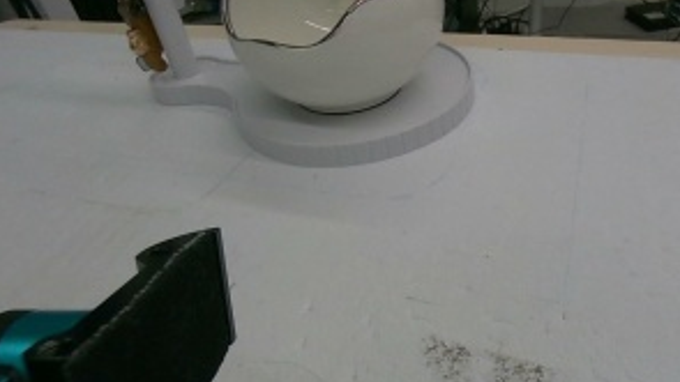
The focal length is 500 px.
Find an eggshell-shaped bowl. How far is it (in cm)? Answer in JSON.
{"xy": [353, 60], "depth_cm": 27.2}
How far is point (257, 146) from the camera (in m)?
0.319
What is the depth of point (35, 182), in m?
0.319
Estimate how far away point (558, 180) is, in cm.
27.3
